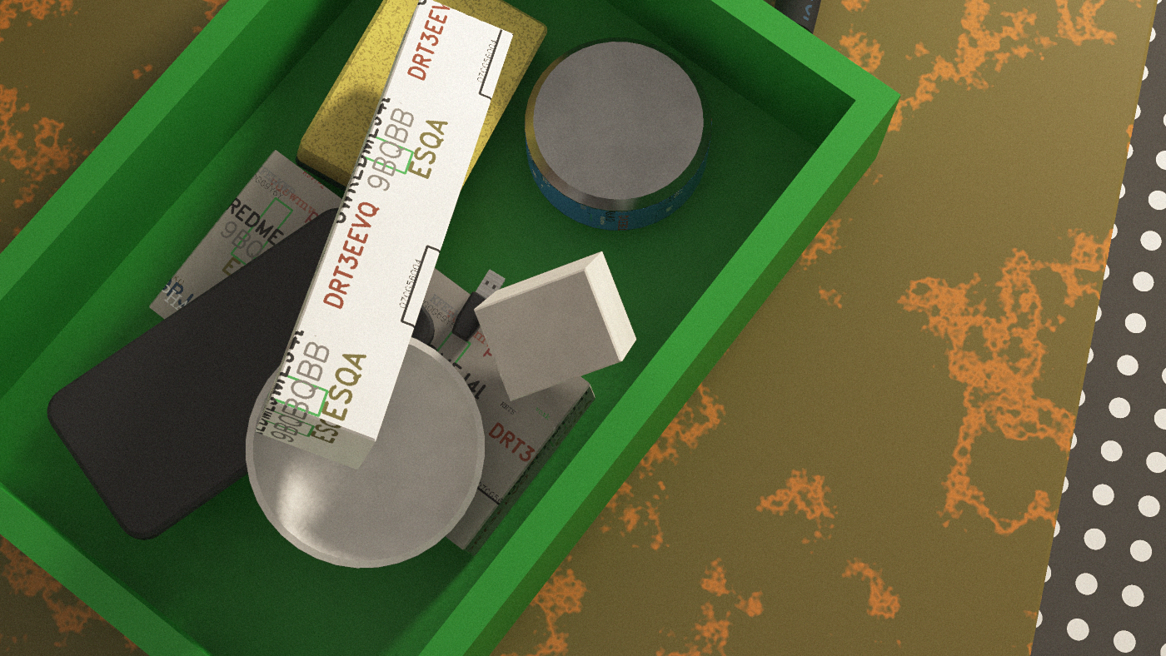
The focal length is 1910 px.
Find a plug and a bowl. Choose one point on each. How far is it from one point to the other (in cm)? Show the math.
Plug: at (466, 314), depth: about 81.1 cm
Bowl: at (392, 480), depth: about 80.7 cm
Difference in the image plane: about 7.7 cm
Depth difference = 81.1 - 80.7 = 0.4 cm
Straight-line distance = sqrt(difference in the image plane^2 + depth difference^2) = sqrt(7.7^2 + 0.4^2) = 7.7 cm
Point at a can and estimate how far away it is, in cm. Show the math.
Pixel: (617, 133)
Opposite edges: (617, 37), (617, 230)
Size in pixels = 230 - 37 = 193 px
Actual size: about 8.8 cm
Distance from the camera = focal length * actual size / size in pixels = 1910 * 8.8 / 193 = 87.1 cm
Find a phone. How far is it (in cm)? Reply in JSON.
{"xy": [191, 390], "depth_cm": 80.6}
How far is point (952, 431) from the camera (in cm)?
85.9
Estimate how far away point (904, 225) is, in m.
0.89
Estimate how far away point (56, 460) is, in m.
0.85
